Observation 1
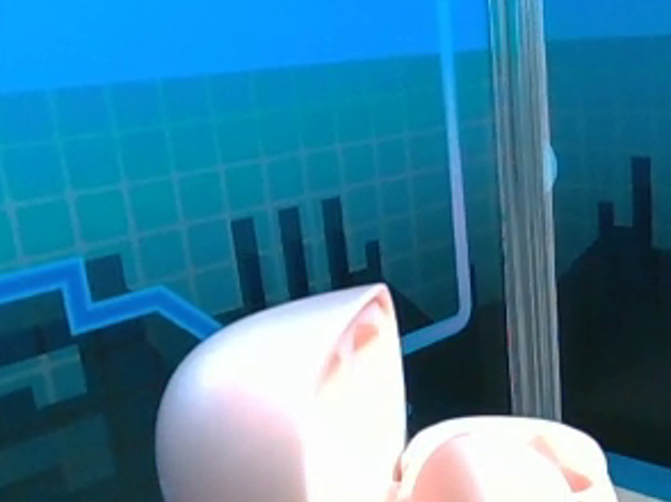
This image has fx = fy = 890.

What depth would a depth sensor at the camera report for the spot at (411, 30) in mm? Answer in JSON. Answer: {"value_mm": 781}
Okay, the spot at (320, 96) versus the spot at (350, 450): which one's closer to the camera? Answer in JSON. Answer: {"value": "spot at (350, 450)"}
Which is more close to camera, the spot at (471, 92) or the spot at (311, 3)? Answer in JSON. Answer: {"value": "spot at (311, 3)"}
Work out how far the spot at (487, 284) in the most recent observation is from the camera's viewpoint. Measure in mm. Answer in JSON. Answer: {"value_mm": 876}
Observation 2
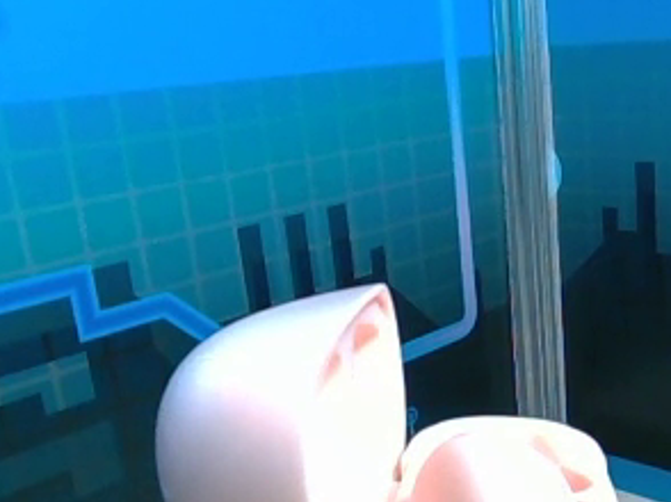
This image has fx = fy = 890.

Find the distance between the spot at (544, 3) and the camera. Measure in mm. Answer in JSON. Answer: {"value_mm": 824}
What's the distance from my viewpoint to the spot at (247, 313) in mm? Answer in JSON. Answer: {"value_mm": 699}
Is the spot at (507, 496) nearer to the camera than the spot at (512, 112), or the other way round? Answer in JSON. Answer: {"value": "spot at (507, 496)"}
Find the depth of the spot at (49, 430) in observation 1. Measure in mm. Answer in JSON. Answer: {"value_mm": 609}
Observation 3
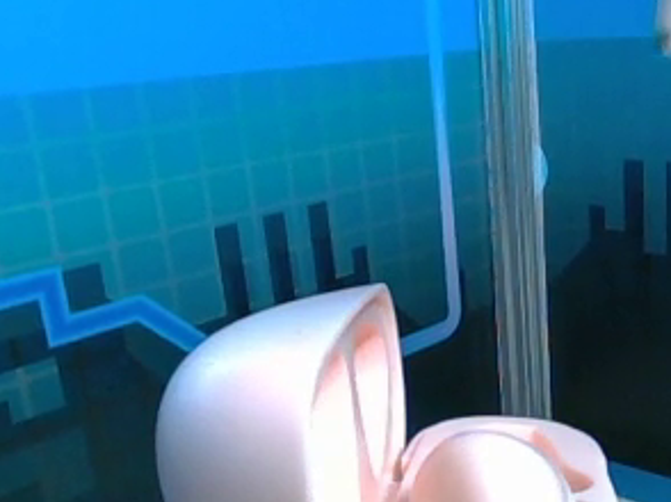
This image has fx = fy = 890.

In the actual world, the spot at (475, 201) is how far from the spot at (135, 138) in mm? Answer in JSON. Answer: {"value_mm": 349}
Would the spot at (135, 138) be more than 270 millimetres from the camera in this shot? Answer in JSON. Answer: {"value": true}
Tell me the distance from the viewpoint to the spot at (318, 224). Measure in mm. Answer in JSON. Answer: {"value_mm": 727}
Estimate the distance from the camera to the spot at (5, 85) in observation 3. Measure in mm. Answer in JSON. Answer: {"value_mm": 567}
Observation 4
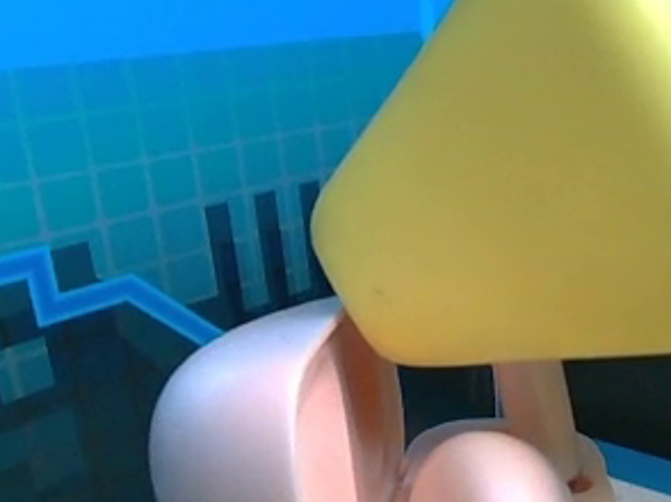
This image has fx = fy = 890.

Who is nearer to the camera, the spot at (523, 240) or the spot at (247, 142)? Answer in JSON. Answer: {"value": "spot at (523, 240)"}
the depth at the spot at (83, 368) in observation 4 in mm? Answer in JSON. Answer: {"value_mm": 614}
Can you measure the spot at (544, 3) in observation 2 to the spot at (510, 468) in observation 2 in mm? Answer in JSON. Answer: {"value_mm": 821}
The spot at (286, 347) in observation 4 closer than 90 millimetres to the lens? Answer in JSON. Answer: {"value": true}
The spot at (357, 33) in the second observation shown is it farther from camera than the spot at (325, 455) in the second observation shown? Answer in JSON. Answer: {"value": true}
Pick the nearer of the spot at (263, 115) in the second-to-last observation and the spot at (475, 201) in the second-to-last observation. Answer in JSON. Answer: {"value": "spot at (263, 115) in the second-to-last observation"}
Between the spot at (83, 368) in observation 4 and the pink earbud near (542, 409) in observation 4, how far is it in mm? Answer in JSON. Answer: {"value_mm": 574}
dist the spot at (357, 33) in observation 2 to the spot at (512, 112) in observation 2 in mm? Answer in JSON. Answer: {"value_mm": 190}
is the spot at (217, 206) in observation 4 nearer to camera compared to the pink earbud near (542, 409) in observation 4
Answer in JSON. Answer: {"value": false}
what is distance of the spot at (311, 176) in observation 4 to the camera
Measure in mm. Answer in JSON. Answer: {"value_mm": 724}
